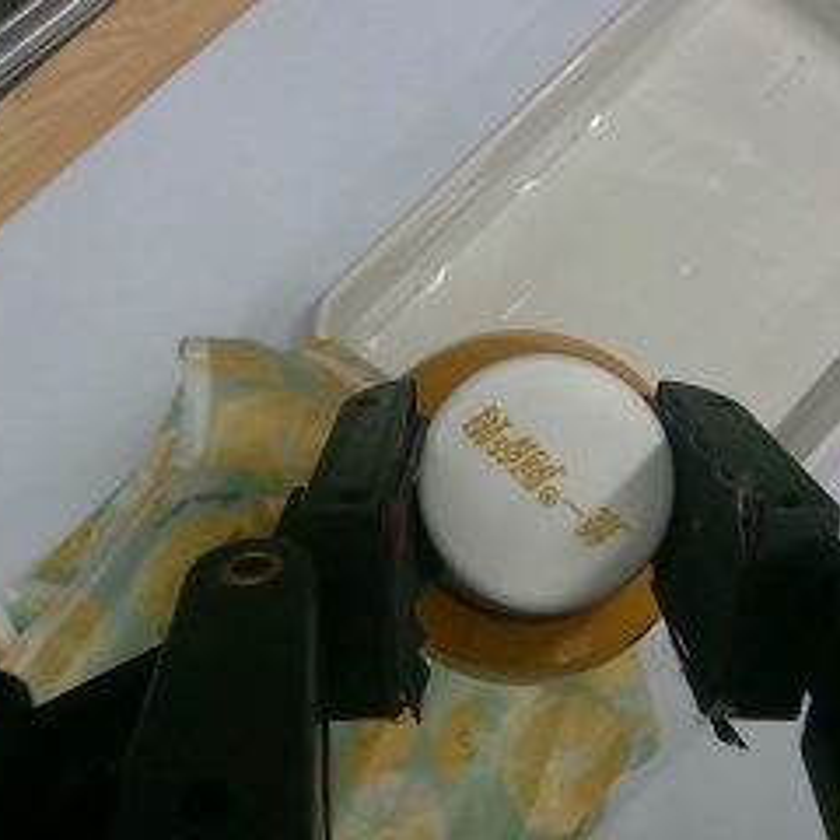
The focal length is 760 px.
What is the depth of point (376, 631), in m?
0.08
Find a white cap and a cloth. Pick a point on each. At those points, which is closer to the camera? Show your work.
White cap: pixel (544, 463), depth ≈ 9.6 cm
Cloth: pixel (505, 768), depth ≈ 28.7 cm
Compare the depths: 9.6 < 28.7
Closer: white cap
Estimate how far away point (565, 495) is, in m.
0.10
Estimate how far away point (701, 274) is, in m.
0.38
